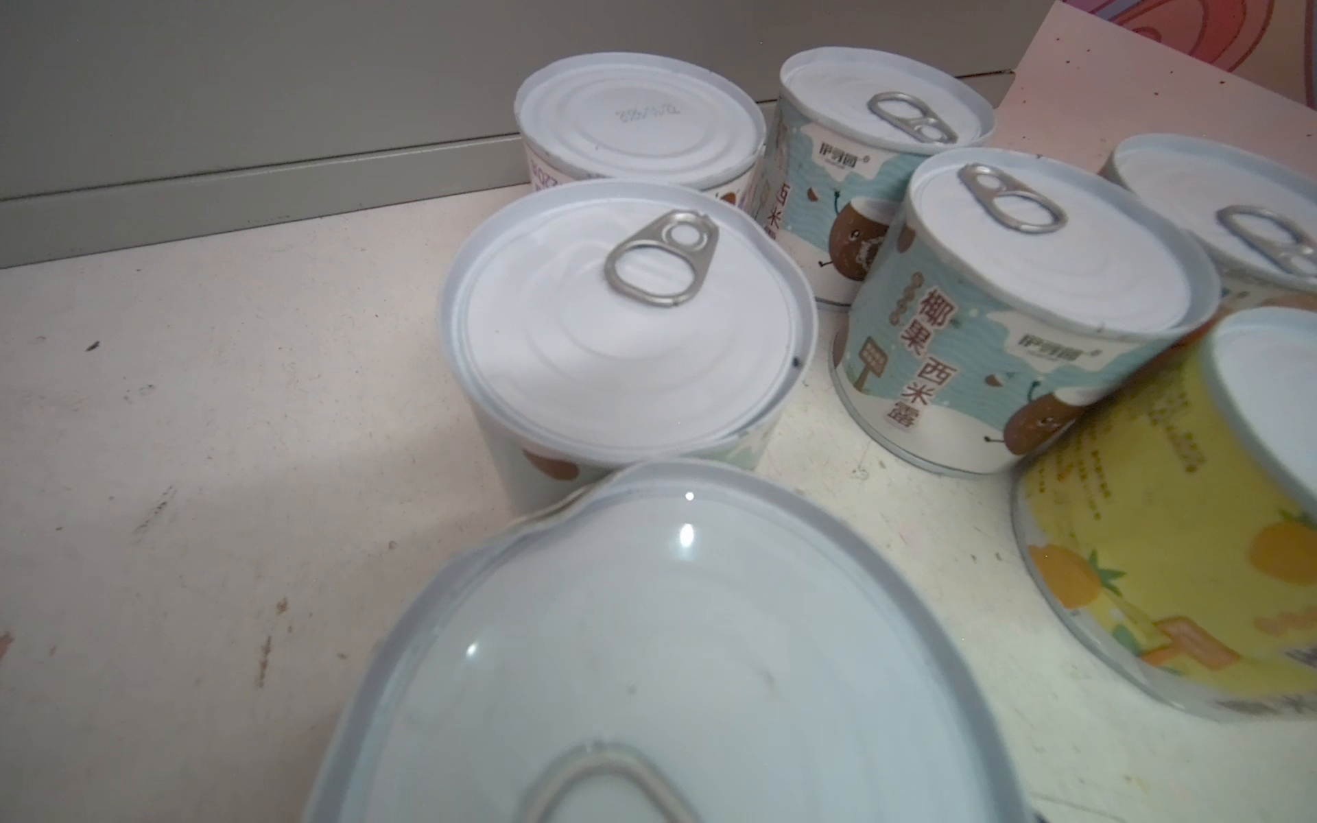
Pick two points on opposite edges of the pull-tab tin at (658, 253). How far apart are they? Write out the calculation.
Actual size ≈ 2.0 cm
Edge pixels: (623, 241), (707, 270)
Apparent size = sqrt((707 - 623)^2 + (270 - 241)^2) = 89 px
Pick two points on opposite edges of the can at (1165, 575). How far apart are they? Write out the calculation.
Actual size ≈ 7.7 cm
Edge pixels: (1165, 366), (1165, 700)
Apparent size = 700 - 366 = 334 px
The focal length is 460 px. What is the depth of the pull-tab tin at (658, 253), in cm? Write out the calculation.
Depth = focal length * actual size / apparent size = 460 * 2.0 / 89 = 10.3 cm
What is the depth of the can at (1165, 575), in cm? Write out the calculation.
Depth = focal length * actual size / apparent size = 460 * 7.7 / 334 = 10.6 cm
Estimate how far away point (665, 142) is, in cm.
13.4
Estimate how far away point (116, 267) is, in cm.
16.9
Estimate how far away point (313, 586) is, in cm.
11.5
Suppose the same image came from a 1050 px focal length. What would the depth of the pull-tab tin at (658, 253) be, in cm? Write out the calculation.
Depth = focal length * actual size / apparent size = 1050 * 2.0 / 89 = 23.6 cm
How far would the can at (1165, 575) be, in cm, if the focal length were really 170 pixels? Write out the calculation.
Depth = focal length * actual size / apparent size = 170 * 7.7 / 334 = 3.9 cm
